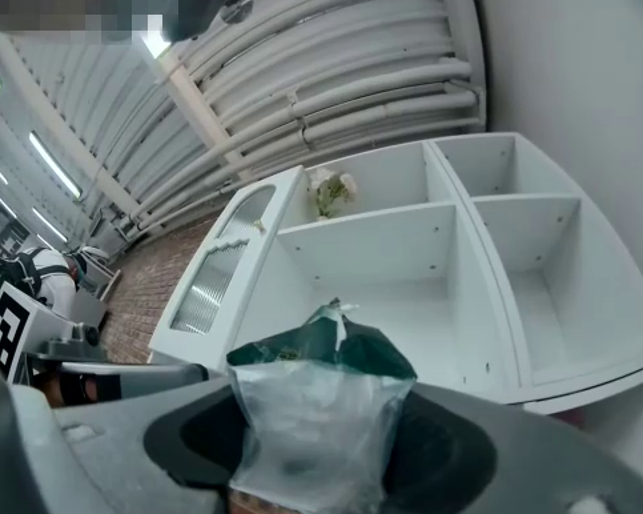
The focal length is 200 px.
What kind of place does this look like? an industrial-style indoor space
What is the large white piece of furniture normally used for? storing or displaying things
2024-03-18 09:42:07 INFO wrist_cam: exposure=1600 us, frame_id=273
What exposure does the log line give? 1600 us
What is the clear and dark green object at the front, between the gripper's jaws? It is a plastic bag or pouch, clear below and dark green at the top.
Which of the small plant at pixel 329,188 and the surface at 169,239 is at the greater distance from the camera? The surface at 169,239.
